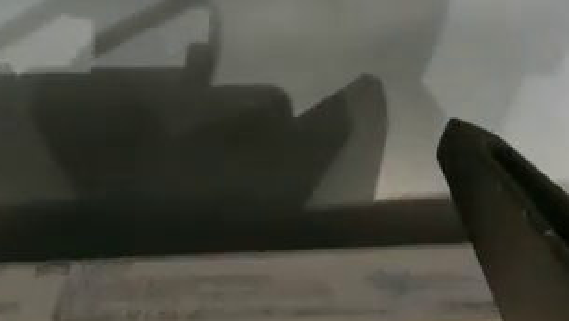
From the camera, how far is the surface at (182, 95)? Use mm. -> Looks like 157 mm.
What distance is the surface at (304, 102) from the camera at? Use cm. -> Roughly 16.5 cm from the viewpoint.
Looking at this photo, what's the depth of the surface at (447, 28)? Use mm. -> Its depth is about 168 mm.
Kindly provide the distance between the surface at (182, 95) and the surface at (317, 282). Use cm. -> roughly 5.8 cm
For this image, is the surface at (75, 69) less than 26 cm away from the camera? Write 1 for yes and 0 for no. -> 1
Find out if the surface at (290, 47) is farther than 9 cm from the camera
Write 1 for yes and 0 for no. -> 1
